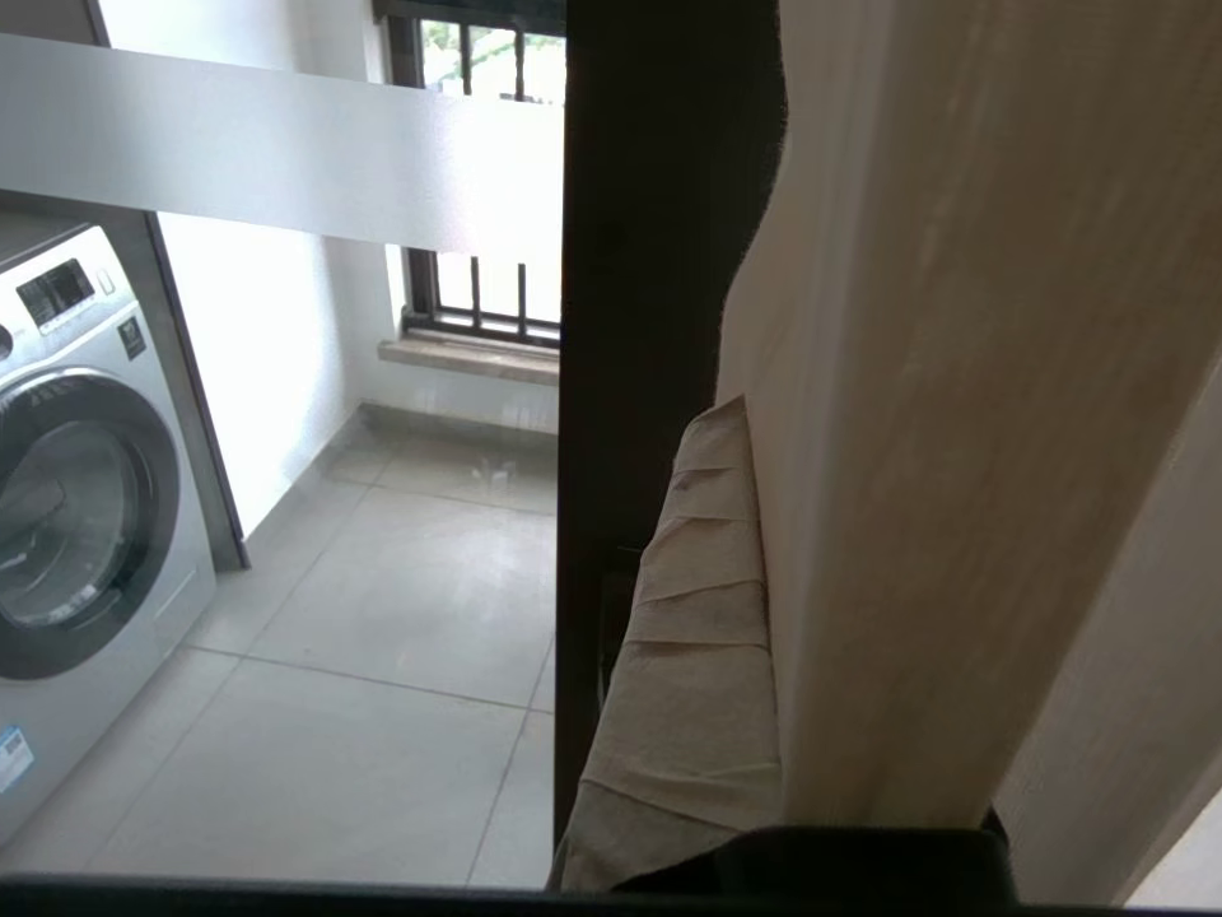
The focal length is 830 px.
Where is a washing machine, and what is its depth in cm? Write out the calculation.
Pixel: (36, 545)
Edges: (39, 217), (39, 805)
Size in pixels = 805 − 217 = 588 px
Physical size ≈ 92.5 cm
Distance from the camera = focal length × physical size ÷ size in pixels = 830 × 92.5 ÷ 588 = 130.6 cm
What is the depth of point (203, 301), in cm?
154.7
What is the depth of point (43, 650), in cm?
123.4
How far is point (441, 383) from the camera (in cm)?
221.3
